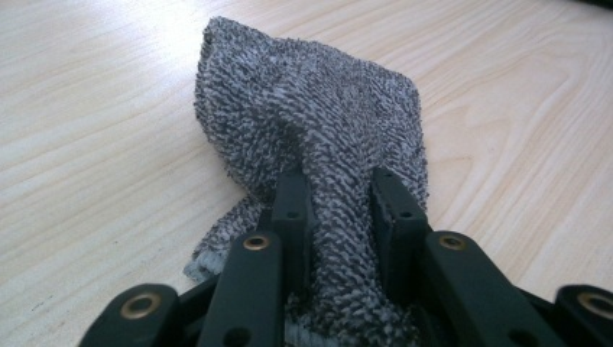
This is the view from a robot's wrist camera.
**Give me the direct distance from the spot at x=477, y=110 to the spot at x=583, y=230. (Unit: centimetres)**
About 7.8 centimetres.

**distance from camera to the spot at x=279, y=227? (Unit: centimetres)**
7.3 centimetres.

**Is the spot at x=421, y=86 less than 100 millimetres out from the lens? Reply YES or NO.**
NO

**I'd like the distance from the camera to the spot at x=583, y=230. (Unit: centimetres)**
Its depth is about 14.5 centimetres.

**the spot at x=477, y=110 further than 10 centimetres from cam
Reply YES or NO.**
YES

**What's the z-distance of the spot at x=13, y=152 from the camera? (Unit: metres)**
The spot at x=13, y=152 sits about 0.138 metres away.

